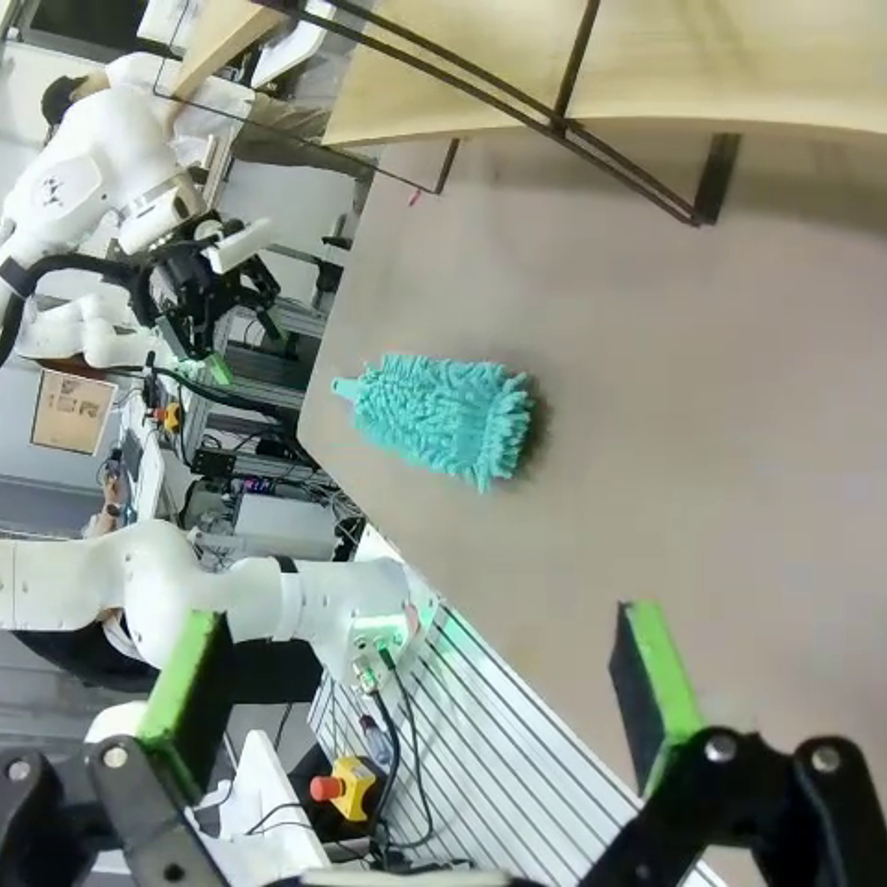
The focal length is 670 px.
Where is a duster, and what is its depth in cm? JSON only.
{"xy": [437, 416], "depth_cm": 62.4}
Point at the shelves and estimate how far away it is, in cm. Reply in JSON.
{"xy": [769, 76], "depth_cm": 23.6}
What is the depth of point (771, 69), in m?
0.23
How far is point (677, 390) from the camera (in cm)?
45.4
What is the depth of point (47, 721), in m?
3.22
